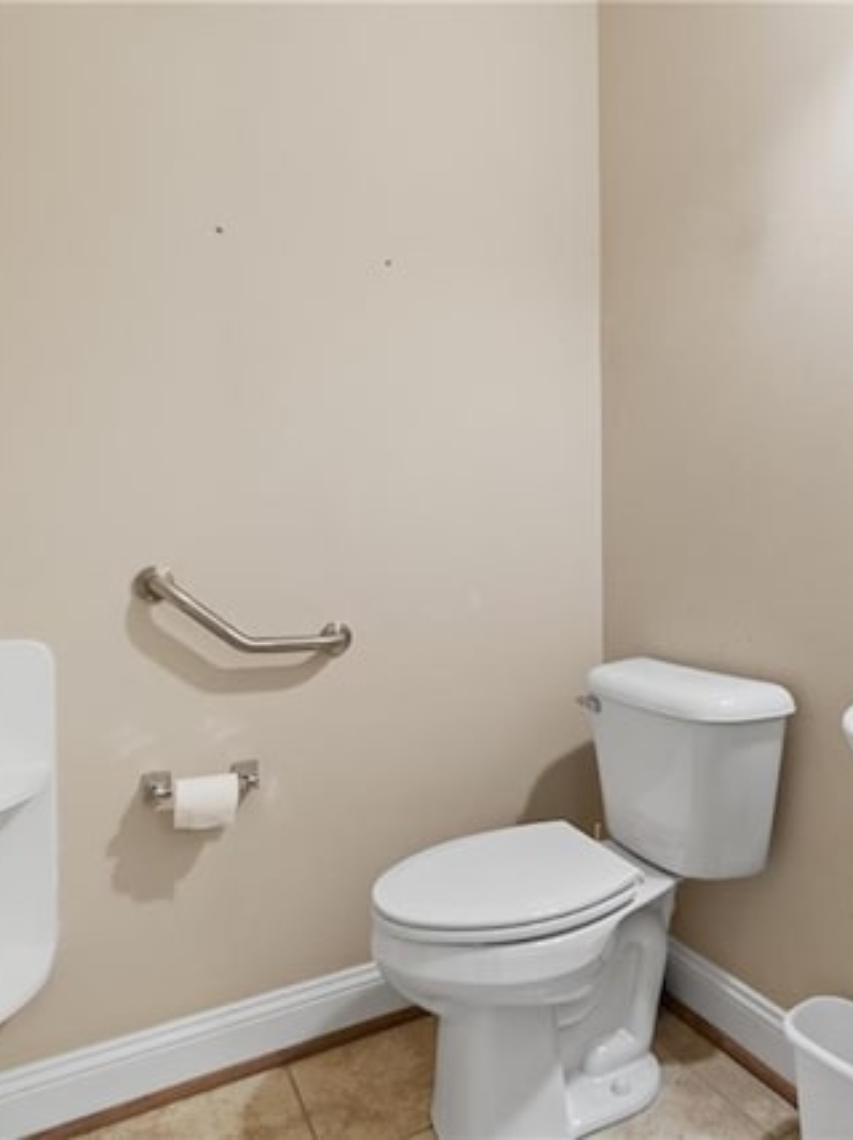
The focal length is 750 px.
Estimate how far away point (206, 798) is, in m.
1.348
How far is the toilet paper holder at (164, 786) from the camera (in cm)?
135.9
